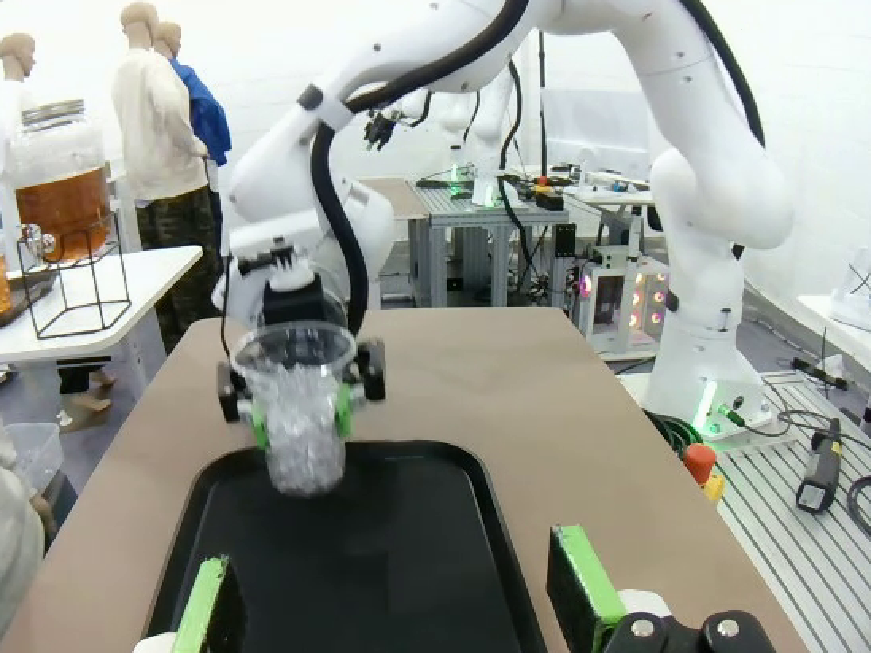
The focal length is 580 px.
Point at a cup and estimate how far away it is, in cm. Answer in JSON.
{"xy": [291, 364], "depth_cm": 43.3}
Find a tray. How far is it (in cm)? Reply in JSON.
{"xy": [393, 629], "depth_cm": 36.9}
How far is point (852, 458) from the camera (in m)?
0.660
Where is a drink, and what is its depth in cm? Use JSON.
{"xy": [69, 208], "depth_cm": 75.2}
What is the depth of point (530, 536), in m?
0.447
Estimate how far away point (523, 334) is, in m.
0.810
